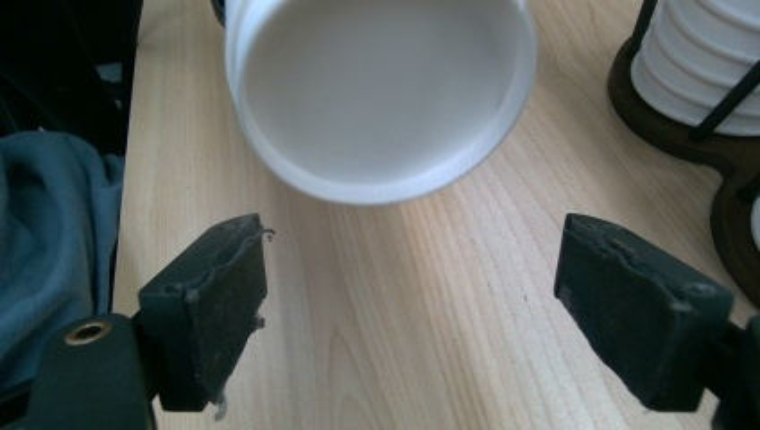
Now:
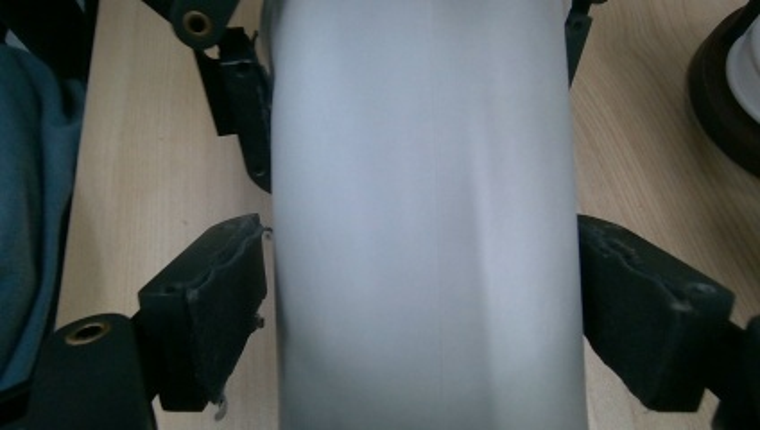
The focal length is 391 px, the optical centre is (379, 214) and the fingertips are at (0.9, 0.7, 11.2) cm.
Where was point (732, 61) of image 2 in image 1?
[634, 70]
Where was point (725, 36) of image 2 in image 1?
[627, 53]
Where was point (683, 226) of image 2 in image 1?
[619, 201]
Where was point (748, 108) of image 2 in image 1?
[649, 101]
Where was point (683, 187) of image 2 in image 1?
[615, 170]
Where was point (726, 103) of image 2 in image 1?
[635, 100]
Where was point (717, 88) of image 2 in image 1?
[627, 91]
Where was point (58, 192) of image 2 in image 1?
[107, 238]
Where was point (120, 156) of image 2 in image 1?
[155, 204]
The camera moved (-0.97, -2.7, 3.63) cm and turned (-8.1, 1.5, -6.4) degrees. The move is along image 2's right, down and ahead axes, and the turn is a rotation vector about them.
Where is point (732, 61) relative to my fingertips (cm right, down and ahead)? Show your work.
Match in image 1: (634, 70)
Lens distortion: small
Without the rotation = (634, 70) rotated by (8.1, -1.5, 6.4) degrees = (652, 38)
Disparity in x = 652 - 732 = -80 px
Pixels from centre = 652 - 379 = 273 px
Depth = (focal length * move right - pixels from centre * move ahead) / disparity = (391 * (-0.97) - 273 * 3.63) / (-80) = (-379.27 - 990.99) / (-80) = -1370.26 / (-80) = 17.1 cm
Right of the camera ~ 15.6 cm
Down from the camera ~ -6.7 cm
Offset = (right, down, depth) - fingertips = (15.6, -6.7, 17.1) - (0.9, 0.7, 11.2) = (14.7, -7.4, 5.9) cm
If I closed now, would that point be between the fingertips? no
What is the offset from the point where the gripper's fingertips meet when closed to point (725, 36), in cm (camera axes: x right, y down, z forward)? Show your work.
Match in image 1: (627, 53)
Lens distortion: small
Without the rotation = (627, 53) rotated by (8.1, -1.5, 6.4) degrees = (649, 18)
Disparity in x = 649 - 725 = -76 px
Pixels from centre = 649 - 379 = 270 px
Depth = (focal length * move right - pixels from centre * move ahead) / disparity = (391 * (-0.97) - 270 * 3.63) / (-76) = (-379.27 - 980.1) / (-76) = -1359.37 / (-76) = 17.9 cm
Right of the camera ~ 16.0 cm
Down from the camera ~ -8.2 cm
Offset = (right, down, depth) - fingertips = (16.0, -8.2, 17.9) - (0.9, 0.7, 11.2) = (15.1, -8.9, 6.7) cm
If I closed now, would that point be between the fingertips? no
